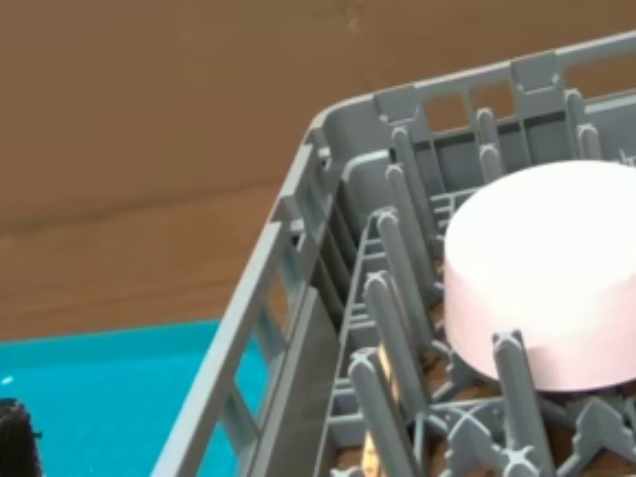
Query: Could you estimate how far point (144, 152) is from the camera?
Result: 68.8 cm
Query: Between point (353, 280) and point (163, 271), which is at greater depth?
Result: point (163, 271)
Query: Point (84, 38): more than 33 cm from the lens or not? Write 1 for yes and 0 for no.
Result: 1
Query: how much further back is point (102, 1) compared to point (218, 348)
Result: 33.6 cm
Query: Range to point (351, 27)?
Result: 58.0 cm
